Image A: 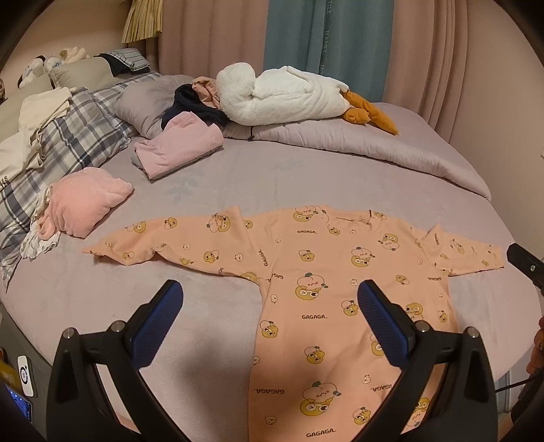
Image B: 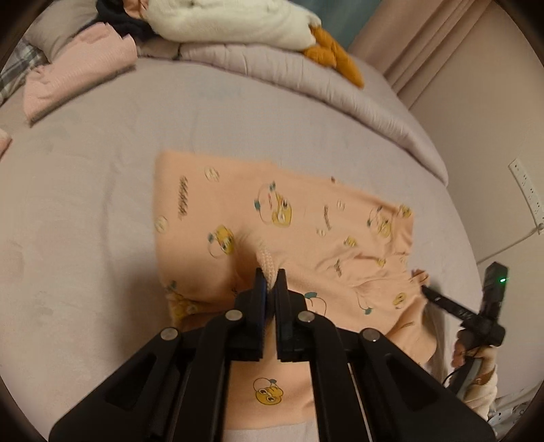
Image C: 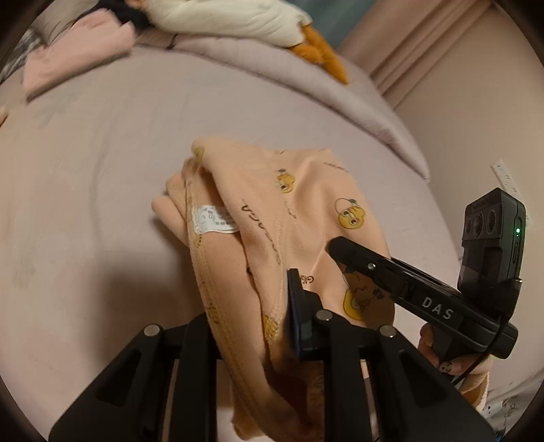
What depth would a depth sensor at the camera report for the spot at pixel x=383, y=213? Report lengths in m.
Close to 0.372 m.
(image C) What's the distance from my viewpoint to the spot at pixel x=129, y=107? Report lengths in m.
It's about 0.204 m away.
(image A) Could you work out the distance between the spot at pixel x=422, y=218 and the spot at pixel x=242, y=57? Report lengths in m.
About 1.377 m.
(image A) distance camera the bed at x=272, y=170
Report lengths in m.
It's 0.530 m away.
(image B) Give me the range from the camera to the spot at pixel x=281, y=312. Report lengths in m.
Roughly 0.081 m.
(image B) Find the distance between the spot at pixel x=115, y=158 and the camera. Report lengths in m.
It's about 0.180 m away.
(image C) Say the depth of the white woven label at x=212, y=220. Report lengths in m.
Its depth is about 0.103 m.
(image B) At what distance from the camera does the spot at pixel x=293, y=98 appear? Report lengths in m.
Depth: 0.421 m.
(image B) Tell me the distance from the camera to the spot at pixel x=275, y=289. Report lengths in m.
0.100 m.
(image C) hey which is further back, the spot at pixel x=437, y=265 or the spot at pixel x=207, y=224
Probably the spot at pixel x=437, y=265.
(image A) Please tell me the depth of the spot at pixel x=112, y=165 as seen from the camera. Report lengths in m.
Looks like 0.531 m.
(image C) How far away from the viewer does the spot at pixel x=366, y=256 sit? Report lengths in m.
The depth is 0.139 m.
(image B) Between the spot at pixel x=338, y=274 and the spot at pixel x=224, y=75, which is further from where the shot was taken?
The spot at pixel x=224, y=75 is farther.
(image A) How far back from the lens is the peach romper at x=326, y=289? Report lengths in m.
0.290 m or so.
